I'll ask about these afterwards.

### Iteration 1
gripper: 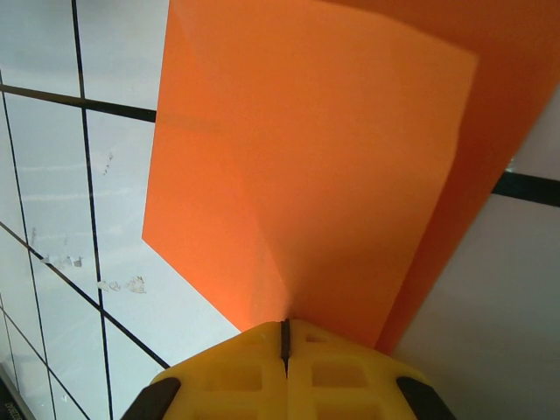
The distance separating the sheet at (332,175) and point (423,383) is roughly 44 mm.

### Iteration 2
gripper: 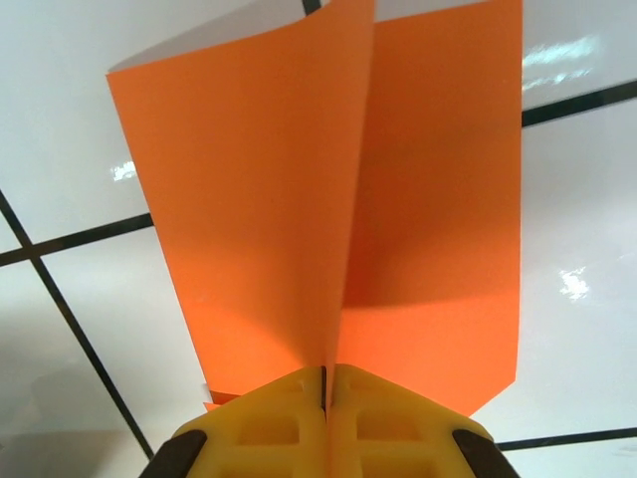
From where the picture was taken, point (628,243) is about 98 mm away.
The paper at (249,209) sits 101 mm from the camera.
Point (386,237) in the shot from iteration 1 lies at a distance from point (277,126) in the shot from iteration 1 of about 36 mm.
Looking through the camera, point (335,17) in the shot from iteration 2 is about 84 mm away.
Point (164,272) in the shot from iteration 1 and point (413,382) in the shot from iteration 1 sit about 95 mm from each other.
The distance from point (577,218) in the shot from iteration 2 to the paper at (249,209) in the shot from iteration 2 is 82 mm.
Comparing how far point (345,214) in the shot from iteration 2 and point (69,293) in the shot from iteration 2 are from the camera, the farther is point (69,293) in the shot from iteration 2.
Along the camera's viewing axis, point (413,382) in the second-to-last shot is 61 mm out.
